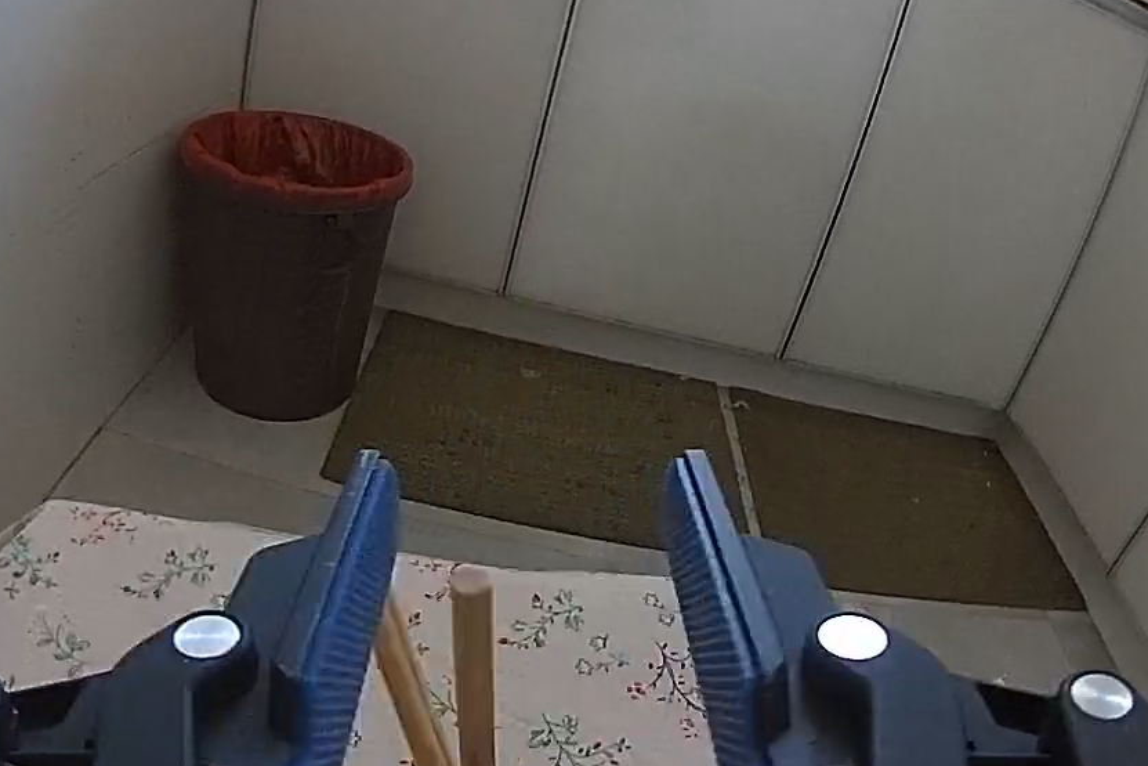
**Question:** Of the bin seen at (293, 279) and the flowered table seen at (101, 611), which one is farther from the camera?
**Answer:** The bin

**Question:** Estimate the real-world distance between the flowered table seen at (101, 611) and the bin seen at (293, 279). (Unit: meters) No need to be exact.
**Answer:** 0.52 m

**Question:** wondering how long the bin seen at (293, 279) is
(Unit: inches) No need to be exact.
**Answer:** 15 in

